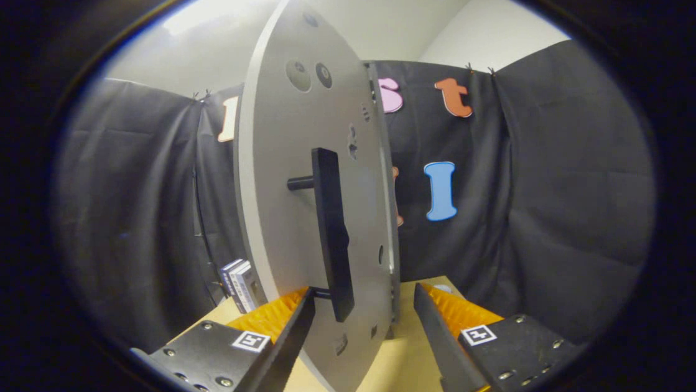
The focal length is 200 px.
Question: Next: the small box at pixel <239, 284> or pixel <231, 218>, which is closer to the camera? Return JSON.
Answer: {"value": "small box at pixel <239, 284>"}

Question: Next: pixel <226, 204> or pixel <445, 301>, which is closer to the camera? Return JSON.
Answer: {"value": "pixel <445, 301>"}

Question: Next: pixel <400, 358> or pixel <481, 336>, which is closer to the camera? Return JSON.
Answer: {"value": "pixel <481, 336>"}

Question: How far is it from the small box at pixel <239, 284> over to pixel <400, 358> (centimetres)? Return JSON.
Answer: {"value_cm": 65}

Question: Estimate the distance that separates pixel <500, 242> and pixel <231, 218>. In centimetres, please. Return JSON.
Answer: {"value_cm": 144}

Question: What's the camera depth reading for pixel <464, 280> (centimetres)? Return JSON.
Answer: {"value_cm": 90}

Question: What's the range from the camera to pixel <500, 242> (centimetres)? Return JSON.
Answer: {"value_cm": 85}

